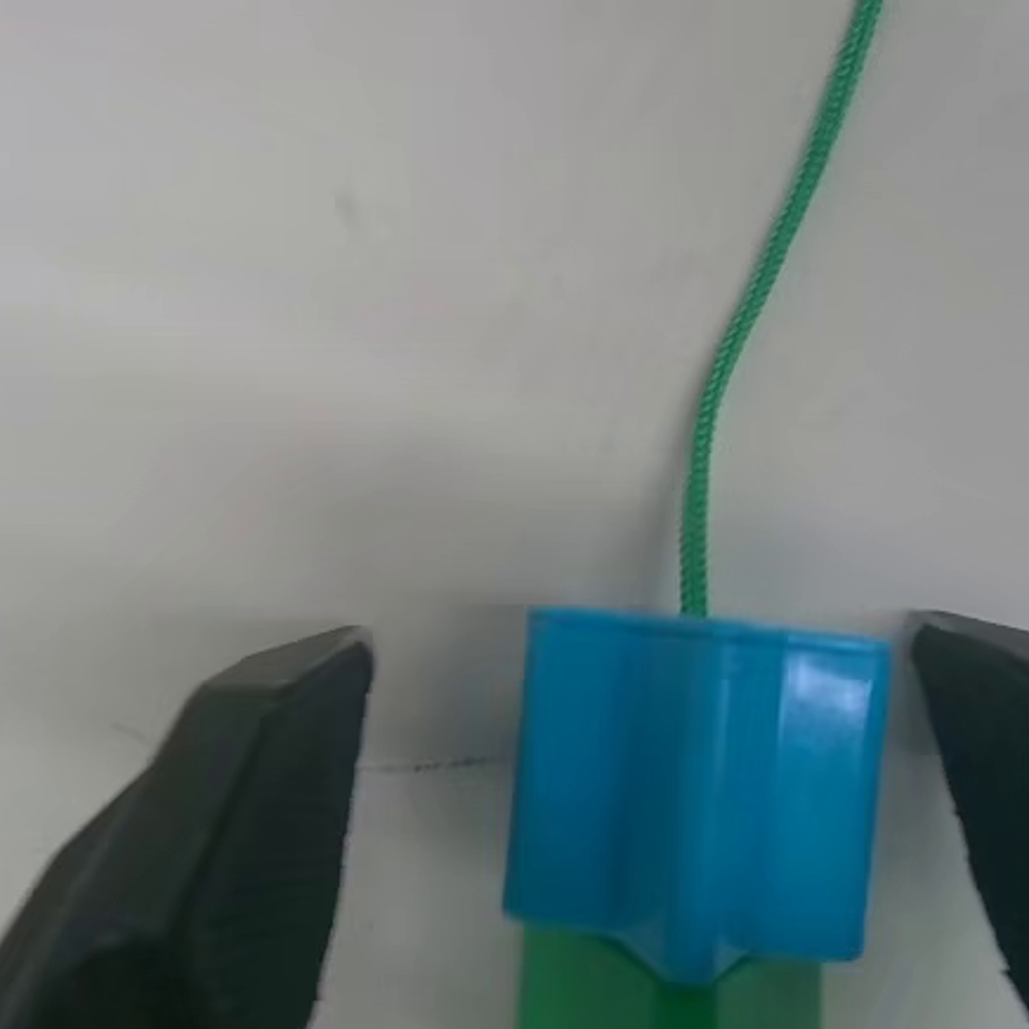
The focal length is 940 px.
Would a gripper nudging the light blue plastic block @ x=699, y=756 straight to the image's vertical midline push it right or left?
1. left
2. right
1.
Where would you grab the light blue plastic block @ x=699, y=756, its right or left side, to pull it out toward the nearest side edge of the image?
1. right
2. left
1.
